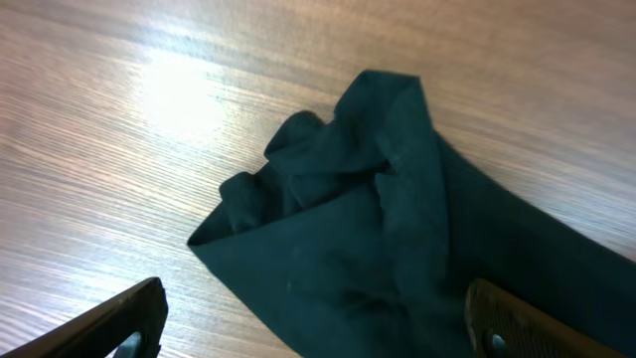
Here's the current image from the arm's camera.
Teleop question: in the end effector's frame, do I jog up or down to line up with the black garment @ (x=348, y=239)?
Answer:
down
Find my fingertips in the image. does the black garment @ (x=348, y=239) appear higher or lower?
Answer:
higher
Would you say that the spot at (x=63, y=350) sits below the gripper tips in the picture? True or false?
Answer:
true
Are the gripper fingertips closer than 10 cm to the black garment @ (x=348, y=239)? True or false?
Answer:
false
